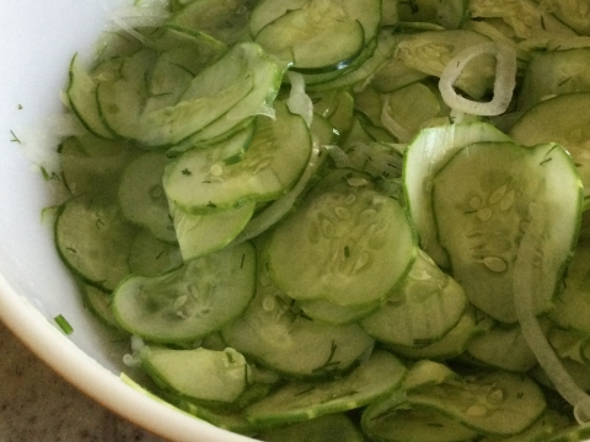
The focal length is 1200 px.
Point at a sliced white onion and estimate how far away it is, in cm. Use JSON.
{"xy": [540, 340], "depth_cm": 33.9}
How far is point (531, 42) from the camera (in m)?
0.41
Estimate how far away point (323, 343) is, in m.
0.34
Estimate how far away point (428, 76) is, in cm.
39.6
